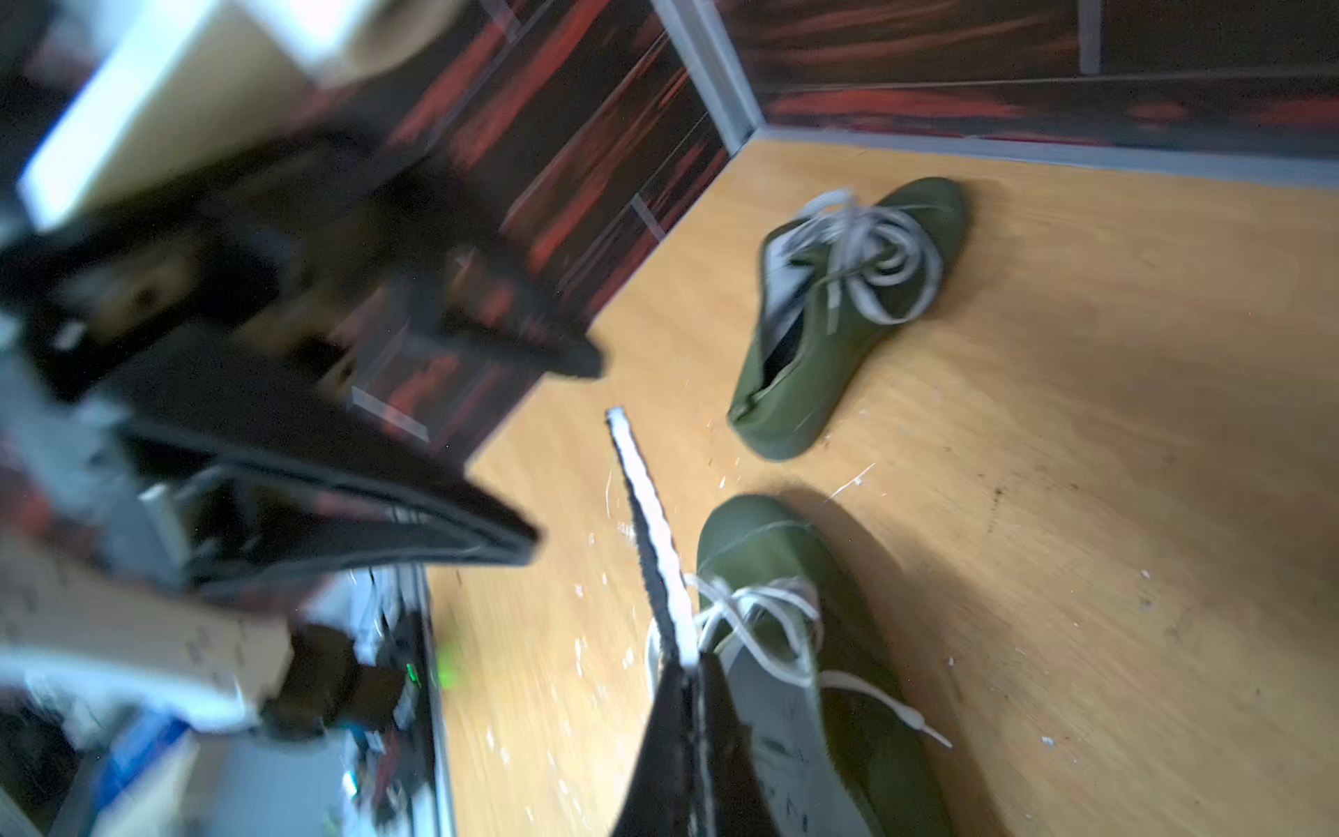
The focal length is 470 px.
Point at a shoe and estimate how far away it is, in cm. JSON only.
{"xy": [853, 266], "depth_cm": 32.5}
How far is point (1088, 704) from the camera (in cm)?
21.8
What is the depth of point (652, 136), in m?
0.68
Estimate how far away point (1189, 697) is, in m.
0.20
